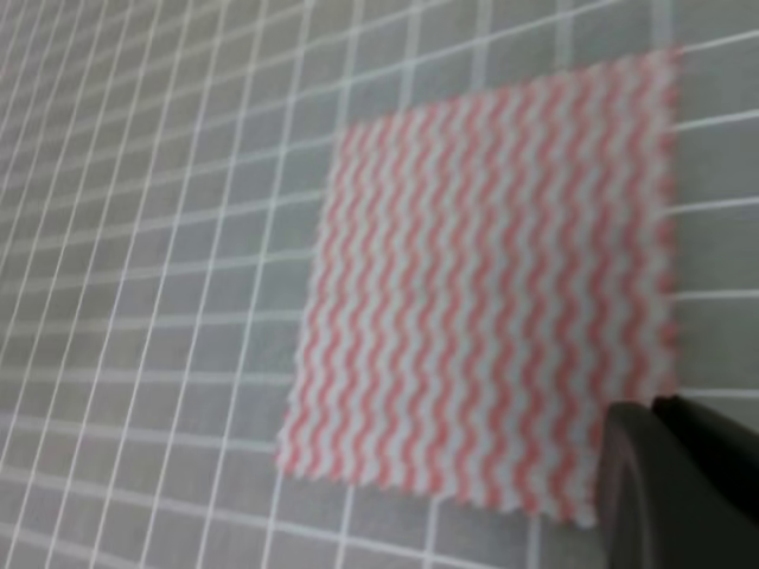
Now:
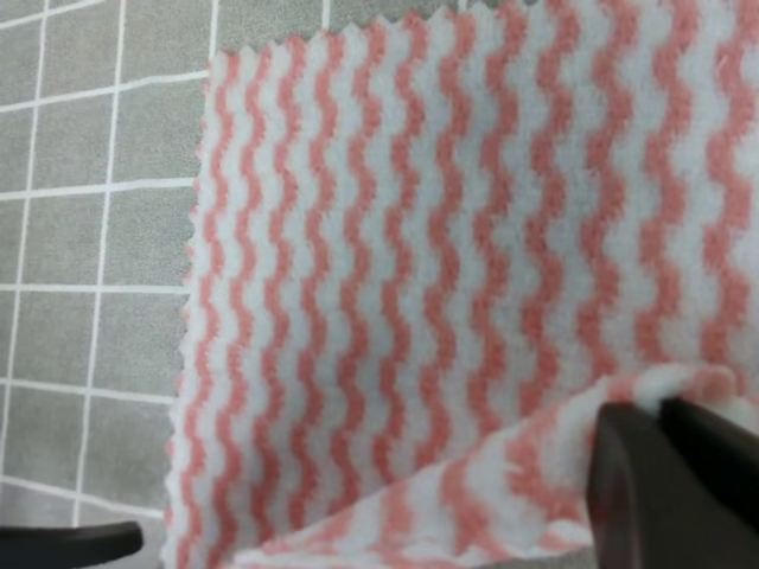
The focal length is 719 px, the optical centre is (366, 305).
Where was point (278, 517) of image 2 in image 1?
[360, 364]
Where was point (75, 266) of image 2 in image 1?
[248, 245]
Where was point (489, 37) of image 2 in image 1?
[489, 105]
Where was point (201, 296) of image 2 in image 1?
[323, 253]
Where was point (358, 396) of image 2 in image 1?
[409, 292]
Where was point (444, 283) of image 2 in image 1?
[459, 228]
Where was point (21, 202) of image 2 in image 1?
[218, 213]
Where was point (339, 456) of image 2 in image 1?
[397, 325]
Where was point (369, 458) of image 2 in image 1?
[413, 323]
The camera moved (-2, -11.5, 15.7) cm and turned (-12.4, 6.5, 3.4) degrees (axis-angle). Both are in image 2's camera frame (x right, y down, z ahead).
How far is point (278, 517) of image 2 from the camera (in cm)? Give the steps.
Same point in image 1: (360, 364)
Lens distortion: small
Without the rotation = (360, 364) rotated by (12.4, -6.5, -3.4) degrees = (276, 210)
Shift in y = 210 - 517 = -307 px
Pixels from centre = 210 - 305 = -95 px
Depth = (focal length · move down - pixels from centre · move ahead) / shift = (719 · (-11.5) - (-95) · 15.7) / (-307) = (-8268.5 - (-1491.5)) / (-307) = -6777 / (-307) = 22.1 cm
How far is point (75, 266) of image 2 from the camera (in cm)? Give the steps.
Same point in image 1: (248, 245)
Lens distortion: small
Without the rotation = (248, 245) rotated by (12.4, -6.5, -3.4) degrees = (147, 89)
Shift in y = 89 - 266 = -177 px
Pixels from centre = 89 - 305 = -216 px
Depth = (focal length · move down - pixels from centre · move ahead) / shift = (719 · (-11.5) - (-216) · 15.7) / (-177) = (-8268.5 - (-3391.2)) / (-177) = -4877.3 / (-177) = 27.6 cm
